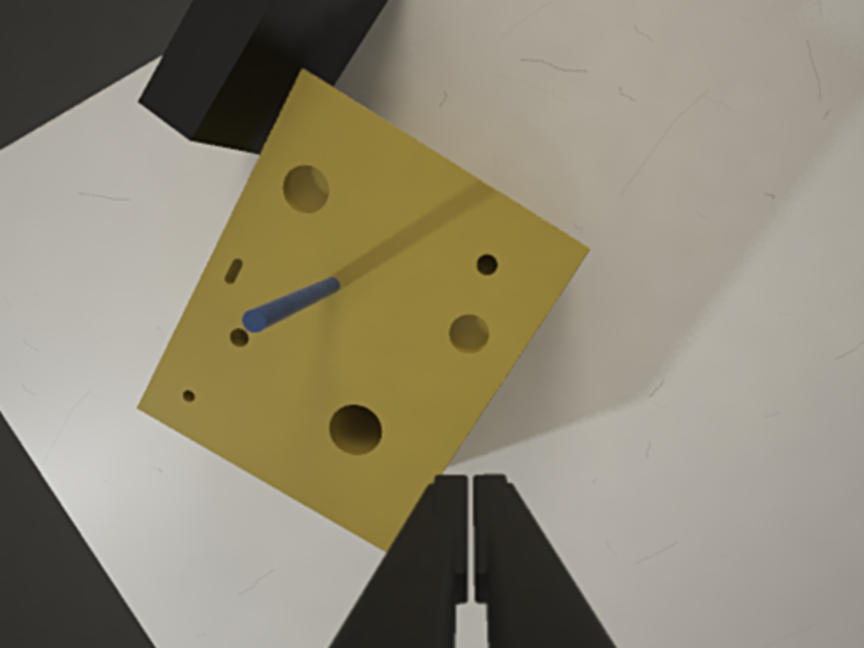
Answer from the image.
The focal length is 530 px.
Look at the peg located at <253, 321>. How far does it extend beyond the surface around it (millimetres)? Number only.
66

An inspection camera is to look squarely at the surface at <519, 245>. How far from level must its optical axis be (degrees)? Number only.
90

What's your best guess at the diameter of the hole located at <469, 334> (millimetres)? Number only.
16

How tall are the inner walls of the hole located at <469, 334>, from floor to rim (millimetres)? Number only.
6

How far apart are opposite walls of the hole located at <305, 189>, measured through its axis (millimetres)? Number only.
18

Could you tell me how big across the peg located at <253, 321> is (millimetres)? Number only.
7

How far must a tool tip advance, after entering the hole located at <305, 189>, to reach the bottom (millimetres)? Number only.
6

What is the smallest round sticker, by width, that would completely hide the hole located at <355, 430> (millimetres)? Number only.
23

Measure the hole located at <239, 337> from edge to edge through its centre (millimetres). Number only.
8

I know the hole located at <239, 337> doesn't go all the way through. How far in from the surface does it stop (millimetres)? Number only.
8

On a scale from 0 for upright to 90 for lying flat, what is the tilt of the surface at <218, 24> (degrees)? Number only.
90

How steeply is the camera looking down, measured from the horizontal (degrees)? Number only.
75

